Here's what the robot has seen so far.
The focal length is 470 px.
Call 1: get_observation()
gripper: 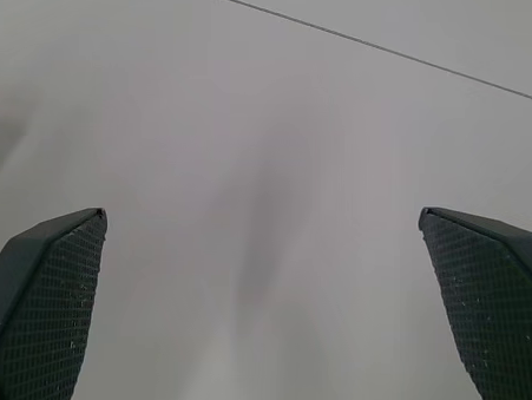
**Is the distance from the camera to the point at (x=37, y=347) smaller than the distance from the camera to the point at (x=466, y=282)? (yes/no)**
yes

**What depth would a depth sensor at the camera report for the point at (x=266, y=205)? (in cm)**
~18.3 cm

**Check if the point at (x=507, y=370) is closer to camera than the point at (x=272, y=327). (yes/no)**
yes

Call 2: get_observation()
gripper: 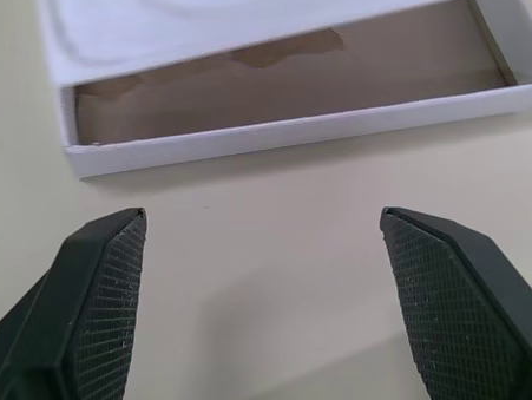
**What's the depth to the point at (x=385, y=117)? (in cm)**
~16.3 cm

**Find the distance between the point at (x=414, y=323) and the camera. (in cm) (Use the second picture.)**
~9.0 cm

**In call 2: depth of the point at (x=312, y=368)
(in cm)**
~14.0 cm

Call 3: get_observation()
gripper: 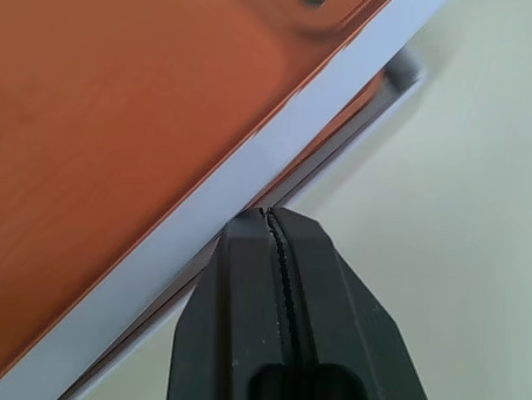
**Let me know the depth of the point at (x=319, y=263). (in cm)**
~7.4 cm

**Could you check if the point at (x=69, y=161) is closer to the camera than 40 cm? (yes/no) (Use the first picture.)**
yes

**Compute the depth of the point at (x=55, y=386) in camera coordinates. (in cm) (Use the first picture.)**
~6.9 cm

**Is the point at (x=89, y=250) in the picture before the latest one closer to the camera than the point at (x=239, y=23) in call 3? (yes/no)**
yes

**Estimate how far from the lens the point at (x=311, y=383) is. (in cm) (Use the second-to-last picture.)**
~13.9 cm

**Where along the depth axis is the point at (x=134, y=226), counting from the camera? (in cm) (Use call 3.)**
~9.0 cm

